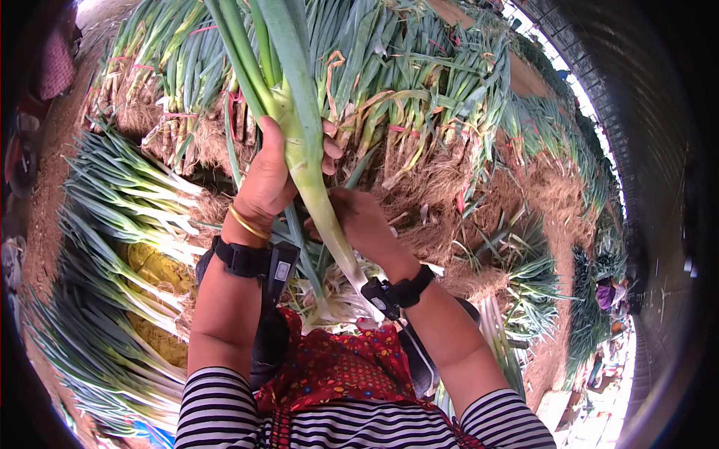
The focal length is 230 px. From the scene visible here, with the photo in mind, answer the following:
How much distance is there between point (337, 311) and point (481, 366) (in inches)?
19.49

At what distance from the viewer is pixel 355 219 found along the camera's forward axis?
28.3 cm

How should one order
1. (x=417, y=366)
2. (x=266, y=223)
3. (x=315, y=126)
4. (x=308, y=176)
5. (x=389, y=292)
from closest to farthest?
(x=315, y=126)
(x=308, y=176)
(x=266, y=223)
(x=389, y=292)
(x=417, y=366)

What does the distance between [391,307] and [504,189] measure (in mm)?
1394

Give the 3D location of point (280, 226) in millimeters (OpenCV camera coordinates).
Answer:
(-209, 23, 670)

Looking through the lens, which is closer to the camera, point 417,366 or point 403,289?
point 403,289

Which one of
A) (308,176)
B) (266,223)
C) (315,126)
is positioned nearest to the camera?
(315,126)

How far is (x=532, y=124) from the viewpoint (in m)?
1.356

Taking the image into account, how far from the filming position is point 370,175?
765 millimetres

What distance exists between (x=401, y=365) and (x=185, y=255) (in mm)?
725

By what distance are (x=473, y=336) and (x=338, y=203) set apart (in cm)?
26.3

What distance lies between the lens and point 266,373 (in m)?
0.314

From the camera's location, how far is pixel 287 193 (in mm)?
258

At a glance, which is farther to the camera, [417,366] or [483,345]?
[417,366]

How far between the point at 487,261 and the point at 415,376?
0.928 meters

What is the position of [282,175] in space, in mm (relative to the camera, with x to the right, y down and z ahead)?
(-69, -44, 222)

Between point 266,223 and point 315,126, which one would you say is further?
point 266,223

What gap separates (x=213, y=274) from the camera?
0.744 feet

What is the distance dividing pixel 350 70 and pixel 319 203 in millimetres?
541

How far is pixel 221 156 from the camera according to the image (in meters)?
0.616

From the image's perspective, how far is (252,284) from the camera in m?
0.252

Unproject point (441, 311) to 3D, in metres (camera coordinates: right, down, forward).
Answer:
(0.119, 0.121, 0.266)

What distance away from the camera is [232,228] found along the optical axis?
234 mm
